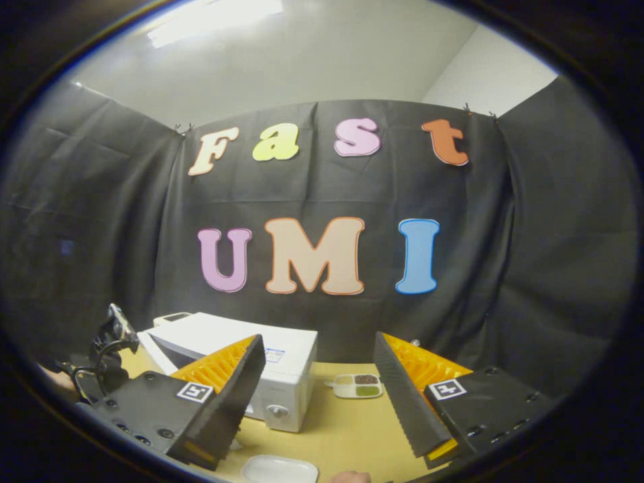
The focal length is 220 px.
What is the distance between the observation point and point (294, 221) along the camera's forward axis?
815mm

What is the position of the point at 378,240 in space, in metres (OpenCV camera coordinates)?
(0.206, -0.005, 0.776)

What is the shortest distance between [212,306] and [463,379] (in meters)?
0.975

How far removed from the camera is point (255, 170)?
2.881 ft

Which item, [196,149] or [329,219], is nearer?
[329,219]

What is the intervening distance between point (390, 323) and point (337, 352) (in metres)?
0.249

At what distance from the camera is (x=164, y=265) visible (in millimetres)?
901

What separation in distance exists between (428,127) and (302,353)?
110.3 centimetres

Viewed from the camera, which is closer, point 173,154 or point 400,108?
point 400,108

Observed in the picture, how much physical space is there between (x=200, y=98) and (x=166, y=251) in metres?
1.359

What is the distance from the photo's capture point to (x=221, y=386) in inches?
2.91

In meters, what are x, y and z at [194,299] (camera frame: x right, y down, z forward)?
(-0.595, 0.304, 0.847)

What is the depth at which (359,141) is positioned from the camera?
0.823m

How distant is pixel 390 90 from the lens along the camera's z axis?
1.518 meters

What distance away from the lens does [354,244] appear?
782mm

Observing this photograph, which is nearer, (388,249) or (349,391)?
(349,391)

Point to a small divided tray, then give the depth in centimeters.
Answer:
[358, 385], 55.5 centimeters

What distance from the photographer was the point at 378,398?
0.487 meters
